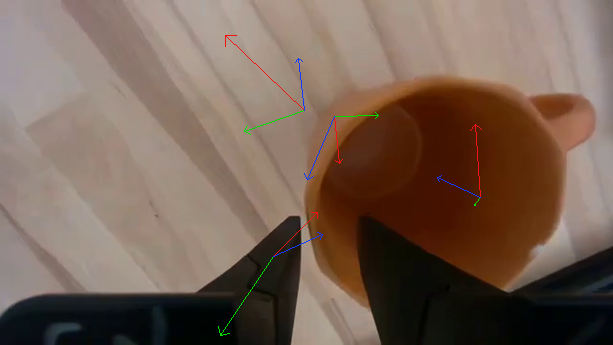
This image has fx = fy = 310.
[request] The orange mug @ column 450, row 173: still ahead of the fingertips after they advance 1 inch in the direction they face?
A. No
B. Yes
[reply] B
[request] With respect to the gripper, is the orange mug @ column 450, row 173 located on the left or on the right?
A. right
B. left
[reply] A
